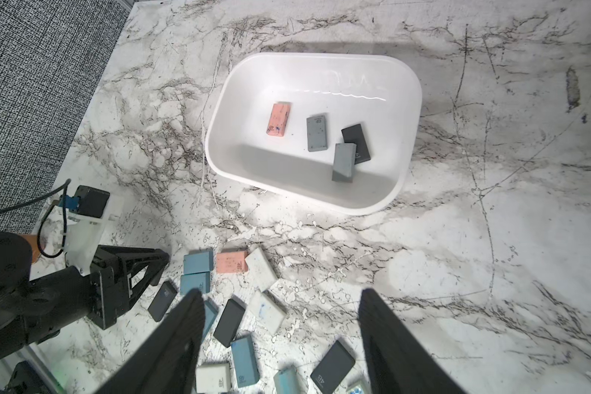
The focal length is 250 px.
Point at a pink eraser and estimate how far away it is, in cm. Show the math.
Location: (280, 110)
Edge pixels: (274, 135), (282, 103)
Span in pixels = √((282 − 274)² + (135 − 103)²) = 33 px
True span ≈ 4.8 cm
Distance = focal length × true span ÷ span in pixels = 250 × 4.8 ÷ 33 = 36.4 cm
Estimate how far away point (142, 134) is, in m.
0.495
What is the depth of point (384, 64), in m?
0.275
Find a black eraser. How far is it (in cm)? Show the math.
Location: (352, 134)
Edge pixels: (350, 126), (361, 162)
Span in pixels = √((361 − 350)² + (162 − 126)²) = 38 px
True span ≈ 4.6 cm
Distance = focal length × true span ÷ span in pixels = 250 × 4.6 ÷ 38 = 30.3 cm
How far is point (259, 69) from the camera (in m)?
0.362
